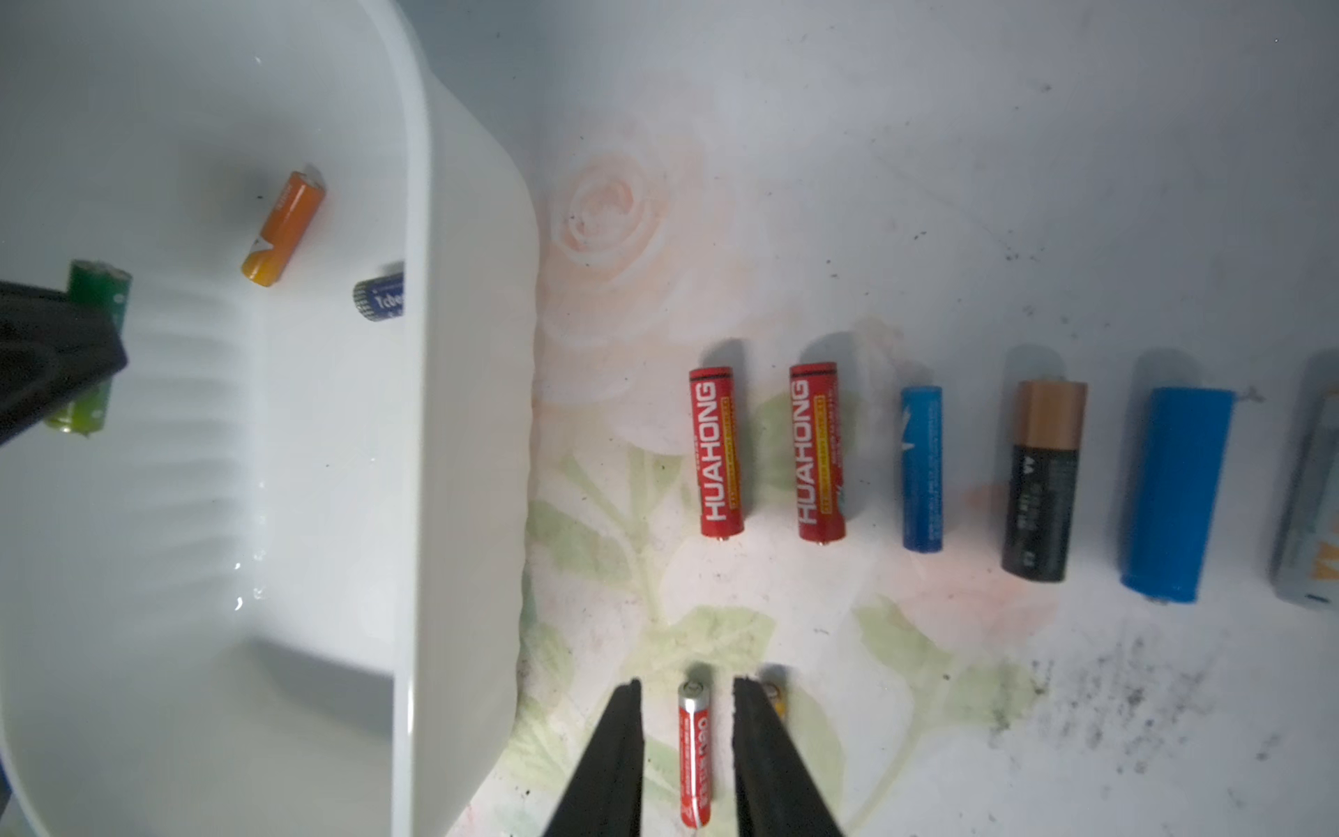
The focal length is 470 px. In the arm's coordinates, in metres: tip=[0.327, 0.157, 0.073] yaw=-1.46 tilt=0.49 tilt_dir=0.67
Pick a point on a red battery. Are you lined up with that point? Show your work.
Red battery: at (816, 416)
Spot straight below the gripper: (724, 586)
Gap right in the picture ≈ 0.027 m
Gap up in the picture ≈ 0.052 m
Picture right, in the arm's axes = (cos(yaw), sin(yaw)) = (cos(-1.46), sin(-1.46)) = (0.111, -0.994)
Picture up, in the arm's axes = (-sin(yaw), cos(yaw)) = (0.994, 0.111)
Move = gap right × picture right + gap up × picture up = 0.027 × (0.111, -0.994) + 0.052 × (0.994, 0.111) = (0.055, -0.021) m
Goal = tip + move = (0.327, 0.157) + (0.055, -0.021) = (0.382, 0.136) m
Length of the move = √(0.055² + (-0.021)²) = 0.059 m
Lined up (within 0.02 m)? 0.059 ≥ 0.02, so no
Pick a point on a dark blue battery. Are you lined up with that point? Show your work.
Dark blue battery: at (923, 399)
Spot straight below the gripper: (724, 586)
Gap right in the picture ≈ 0.055 m
Gap up in the picture ≈ 0.057 m
Picture right, in the arm's axes = (cos(yaw), sin(yaw)) = (cos(-1.46), sin(-1.46)) = (0.111, -0.994)
Picture up, in the arm's axes = (-sin(yaw), cos(yaw)) = (0.994, 0.111)
Move = gap right × picture right + gap up × picture up = 0.055 × (0.111, -0.994) + 0.057 × (0.994, 0.111) = (0.063, -0.048) m
Goal = tip + move = (0.327, 0.157) + (0.063, -0.048) = (0.390, 0.109) m
Length of the move = √(0.063² + (-0.048)²) = 0.079 m
Lined up (within 0.02 m)? 0.079 ≥ 0.02, so no
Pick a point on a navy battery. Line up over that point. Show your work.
Navy battery: at (1188, 413)
Spot straight below the gripper: (724, 586)
Gap right in the picture ≈ 0.112 m
Gap up in the picture ≈ 0.055 m
Picture right, in the arm's axes = (cos(yaw), sin(yaw)) = (cos(-1.46), sin(-1.46)) = (0.111, -0.994)
Picture up, in the arm's axes = (-sin(yaw), cos(yaw)) = (0.994, 0.111)
Move = gap right × picture right + gap up × picture up = 0.112 × (0.111, -0.994) + 0.055 × (0.994, 0.111) = (0.067, -0.105) m
Goal = tip + move = (0.327, 0.157) + (0.067, -0.105) = (0.394, 0.052) m
Length of the move = √(0.067² + (-0.105)²) = 0.125 m
Lined up before the move (within 0.02 m)? 0.125 ≥ 0.02, so no
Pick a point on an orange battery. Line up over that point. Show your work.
Orange battery: at (300, 199)
Spot straight below the gripper: (724, 586)
Gap right in the picture ≈ -0.157 m
Gap up in the picture ≈ 0.124 m
Picture right, in the arm's axes = (cos(yaw), sin(yaw)) = (cos(-1.46), sin(-1.46)) = (0.111, -0.994)
Picture up, in the arm's axes = (-sin(yaw), cos(yaw)) = (0.994, 0.111)
Move = gap right × picture right + gap up × picture up = -0.157 × (0.111, -0.994) + 0.124 × (0.994, 0.111) = (0.106, 0.170) m
Goal = tip + move = (0.327, 0.157) + (0.106, 0.170) = (0.433, 0.327) m
Length of the move = √(0.106² + 0.170²) = 0.200 m
Lined up before the move (within 0.02 m)? 0.200 ≥ 0.02, so no
